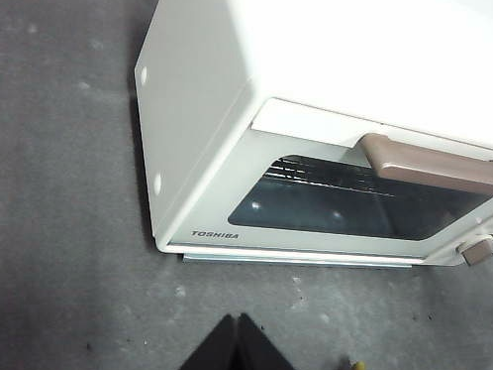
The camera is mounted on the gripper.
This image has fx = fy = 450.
In this image, is the handle at [400, 162] less than 9 cm from the tips of the fingers?
A) Yes B) No
Answer: B
